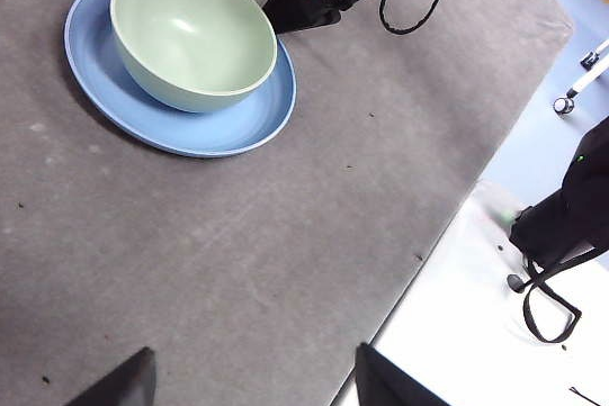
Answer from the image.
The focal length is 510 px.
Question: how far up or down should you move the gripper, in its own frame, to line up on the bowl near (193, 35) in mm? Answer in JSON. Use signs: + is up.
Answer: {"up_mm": 81}

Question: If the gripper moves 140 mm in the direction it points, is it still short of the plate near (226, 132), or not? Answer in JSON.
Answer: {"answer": true}

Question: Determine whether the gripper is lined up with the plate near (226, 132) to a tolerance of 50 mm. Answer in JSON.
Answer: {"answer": true}

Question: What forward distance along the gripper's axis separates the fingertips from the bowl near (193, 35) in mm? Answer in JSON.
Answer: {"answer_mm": 418}

